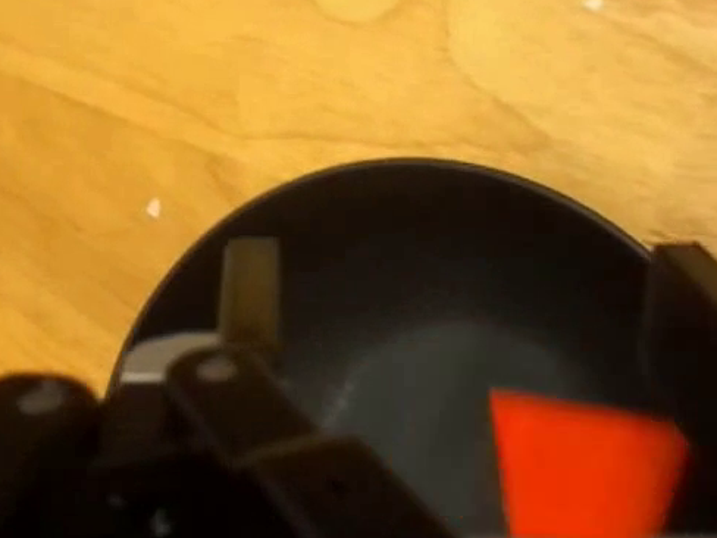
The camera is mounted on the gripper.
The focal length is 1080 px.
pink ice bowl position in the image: not in this picture
point (351,443) depth (cm): 10.2
distance camera to point (288,38) (cm): 35.0
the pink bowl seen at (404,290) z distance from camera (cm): not in the image
bowl pixel: (415,209)
